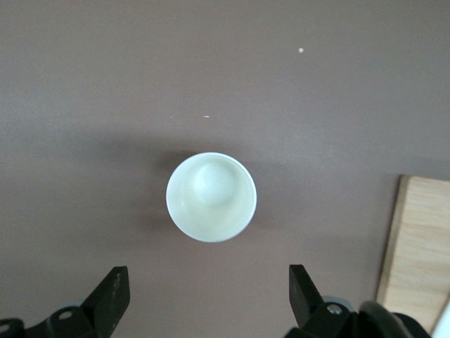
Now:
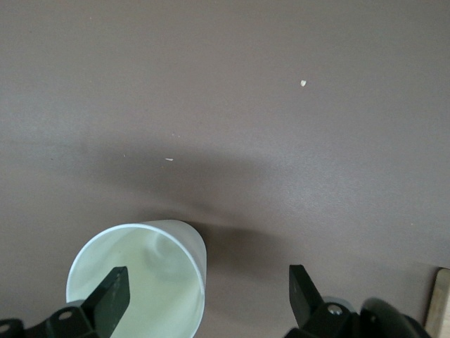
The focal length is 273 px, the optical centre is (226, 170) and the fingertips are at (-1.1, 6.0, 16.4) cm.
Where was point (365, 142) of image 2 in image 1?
[349, 91]
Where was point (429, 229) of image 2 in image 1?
[396, 149]
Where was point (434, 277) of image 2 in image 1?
[399, 181]
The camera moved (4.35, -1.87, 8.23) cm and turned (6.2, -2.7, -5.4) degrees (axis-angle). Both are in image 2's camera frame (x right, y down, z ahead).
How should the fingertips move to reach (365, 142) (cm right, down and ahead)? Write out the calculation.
Same point in image 1: (349, 91)
Lens distortion: small
Without the rotation = (349, 91) rotated by (-6.2, 2.7, 5.4) degrees = (367, 133)
Parallax in y = 133 - 142 = -9 px, too small to triangulate
Depth ≈ 21.6 cm
Right of the camera = (x - centre x) · depth / focal length = (365 - 226) · 21.6 / 273 = 11.0 cm
Down from the camera = (y - centre y) · depth / focal length = (142 - 170) · 21.6 / 273 = -2.2 cm
Offset = (right, down, depth) - fingertips = (11.0, -2.2, 21.6) - (-1.1, 6.0, 16.4) = (12.1, -8.2, 5.2) cm
Between the fingers? no
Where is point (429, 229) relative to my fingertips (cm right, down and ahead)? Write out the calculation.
Same point in image 1: (396, 149)
Lens distortion: small
Without the rotation = (396, 149) rotated by (-6.2, 2.7, 5.4) degrees = (414, 196)
Parallax in y = 196 - 229 = -33 px
Pixels from centre = 196 - 170 = 26 px
Depth = (focal length · move down - pixels from centre · move ahead) / parallax = (273 · (-1.87) - 26 · 8.23) / (-33) = (-510.51 - 213.98) / (-33) = -724.49 / (-33) = 22.0 cm
Right of the camera = (x - centre x) · depth / focal length = (429 - 226) · 22.0 / 273 = 16.4 cm
Down from the camera = (y - centre y) · depth / focal length = (229 - 170) · 22.0 / 273 = 4.8 cm
Offset = (right, down, depth) - fingertips = (16.4, 4.8, 22.0) - (-1.1, 6.0, 16.4) = (17.5, -1.2, 5.6) cm
Between the fingers? no
